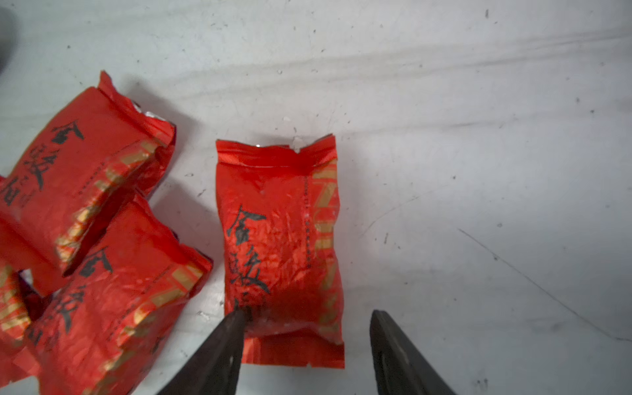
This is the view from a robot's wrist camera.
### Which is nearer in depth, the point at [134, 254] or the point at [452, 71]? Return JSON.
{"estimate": "point at [134, 254]"}

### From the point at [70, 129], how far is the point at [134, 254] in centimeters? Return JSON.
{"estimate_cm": 6.9}

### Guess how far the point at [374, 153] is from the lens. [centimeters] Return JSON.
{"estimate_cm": 12.2}

